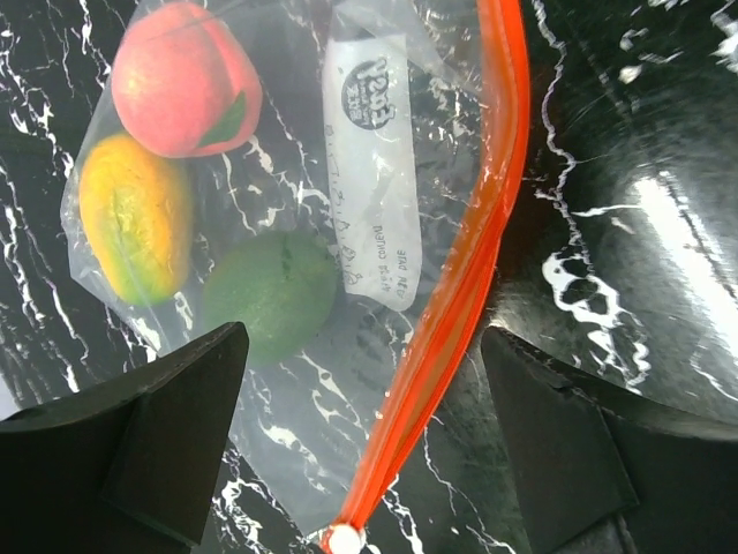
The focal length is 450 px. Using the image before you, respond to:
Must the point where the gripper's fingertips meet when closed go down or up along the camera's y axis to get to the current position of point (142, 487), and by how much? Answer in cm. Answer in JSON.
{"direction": "down", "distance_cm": 2.0}

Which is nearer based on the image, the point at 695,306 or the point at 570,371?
the point at 570,371

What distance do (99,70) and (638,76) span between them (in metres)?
0.35

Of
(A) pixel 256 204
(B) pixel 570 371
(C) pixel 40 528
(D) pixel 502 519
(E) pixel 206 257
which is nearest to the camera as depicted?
(C) pixel 40 528

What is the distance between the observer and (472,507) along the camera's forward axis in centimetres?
26.1

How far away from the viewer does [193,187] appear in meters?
0.30

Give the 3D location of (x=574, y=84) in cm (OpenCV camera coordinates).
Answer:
(9.2, -8.8, 20.1)

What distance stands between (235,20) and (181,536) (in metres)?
0.28

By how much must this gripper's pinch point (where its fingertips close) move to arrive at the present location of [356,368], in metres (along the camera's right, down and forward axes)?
(-0.007, 0.035, 0.129)

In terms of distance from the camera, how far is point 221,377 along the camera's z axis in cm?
12.7

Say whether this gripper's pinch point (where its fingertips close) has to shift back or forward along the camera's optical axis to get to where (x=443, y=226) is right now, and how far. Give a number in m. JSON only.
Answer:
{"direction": "forward", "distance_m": 0.088}

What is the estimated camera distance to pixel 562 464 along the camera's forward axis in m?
0.09

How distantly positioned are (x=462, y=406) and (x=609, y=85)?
17.4cm

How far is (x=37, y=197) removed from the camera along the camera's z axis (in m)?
0.39

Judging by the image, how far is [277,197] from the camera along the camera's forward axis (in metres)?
0.28

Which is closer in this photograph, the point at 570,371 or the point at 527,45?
the point at 570,371

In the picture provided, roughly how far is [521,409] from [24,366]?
51.5 cm

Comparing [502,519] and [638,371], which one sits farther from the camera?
[502,519]

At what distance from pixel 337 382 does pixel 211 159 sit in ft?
0.55

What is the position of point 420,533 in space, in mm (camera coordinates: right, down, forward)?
(31, 158, 280)

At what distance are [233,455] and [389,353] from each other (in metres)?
0.16

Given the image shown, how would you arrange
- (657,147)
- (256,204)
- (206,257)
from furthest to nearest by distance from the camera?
1. (206,257)
2. (256,204)
3. (657,147)

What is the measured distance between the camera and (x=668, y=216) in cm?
19.5

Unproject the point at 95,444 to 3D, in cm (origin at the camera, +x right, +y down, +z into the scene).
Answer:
(-4.3, 2.6, 7.0)

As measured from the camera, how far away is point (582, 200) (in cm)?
20.8

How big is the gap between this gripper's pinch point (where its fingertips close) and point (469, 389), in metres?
0.12

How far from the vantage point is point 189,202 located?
30.3 centimetres
